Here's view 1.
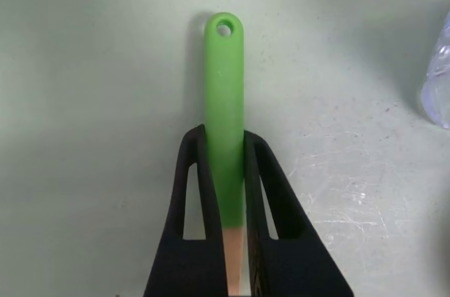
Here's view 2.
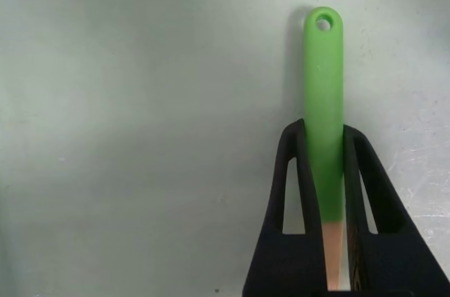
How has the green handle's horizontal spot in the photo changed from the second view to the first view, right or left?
Left.

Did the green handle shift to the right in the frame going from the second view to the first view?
No.

